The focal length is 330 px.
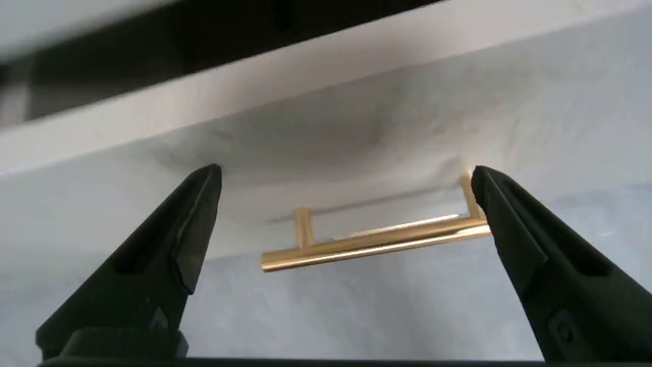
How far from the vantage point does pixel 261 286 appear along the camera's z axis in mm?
623

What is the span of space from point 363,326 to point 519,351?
0.24 m

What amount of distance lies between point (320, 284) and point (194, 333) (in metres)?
0.27

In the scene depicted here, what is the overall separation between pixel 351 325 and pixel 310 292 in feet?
0.30

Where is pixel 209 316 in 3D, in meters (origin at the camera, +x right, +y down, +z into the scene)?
(-0.223, 0.259, 0.639)

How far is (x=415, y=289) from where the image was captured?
21.96 inches

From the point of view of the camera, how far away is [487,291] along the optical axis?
53.3 cm

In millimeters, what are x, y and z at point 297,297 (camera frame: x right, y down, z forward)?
(-49, 208, 602)

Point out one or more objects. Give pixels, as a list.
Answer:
- handle (377, 243)

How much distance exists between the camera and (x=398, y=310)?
561 millimetres

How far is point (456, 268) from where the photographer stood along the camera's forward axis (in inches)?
21.46

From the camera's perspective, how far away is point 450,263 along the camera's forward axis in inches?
21.57

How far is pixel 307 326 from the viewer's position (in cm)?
58.9

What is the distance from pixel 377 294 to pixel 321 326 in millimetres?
115

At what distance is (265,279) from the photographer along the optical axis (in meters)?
0.62
